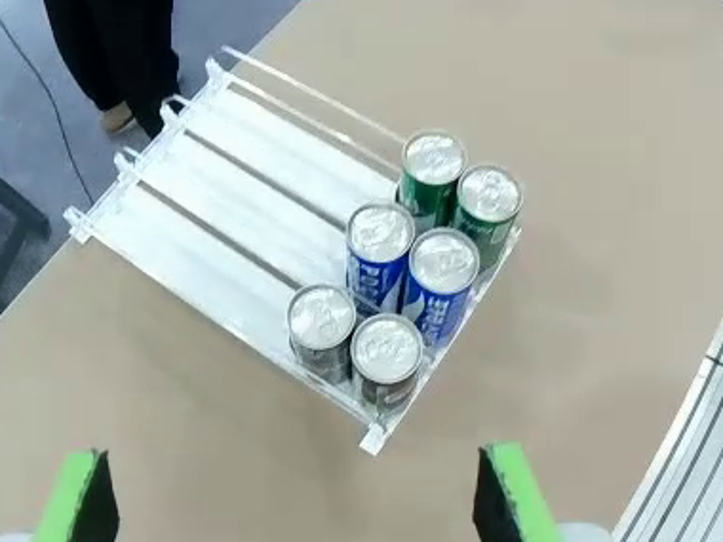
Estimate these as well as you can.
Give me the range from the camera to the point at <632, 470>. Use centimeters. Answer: 57.6 centimeters
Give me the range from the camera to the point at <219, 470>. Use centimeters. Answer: 57.8 centimeters
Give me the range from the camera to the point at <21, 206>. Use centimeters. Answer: 152.2 centimeters
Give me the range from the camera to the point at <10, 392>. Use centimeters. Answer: 60.0 centimeters
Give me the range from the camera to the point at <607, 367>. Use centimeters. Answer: 61.3 centimeters
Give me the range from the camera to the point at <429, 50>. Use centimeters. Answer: 76.0 centimeters
